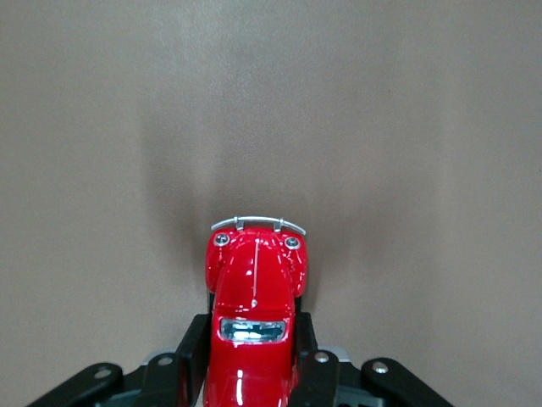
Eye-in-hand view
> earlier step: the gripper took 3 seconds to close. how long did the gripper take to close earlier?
it took 3 seconds to close.
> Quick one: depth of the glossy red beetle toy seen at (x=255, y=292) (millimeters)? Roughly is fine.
128 mm
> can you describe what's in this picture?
a shiny red toy car with a silver bumper sits between two black gripper fingers over a plain greyish surface.
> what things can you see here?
a red toy car, black gripper fingers, a plain grey surface
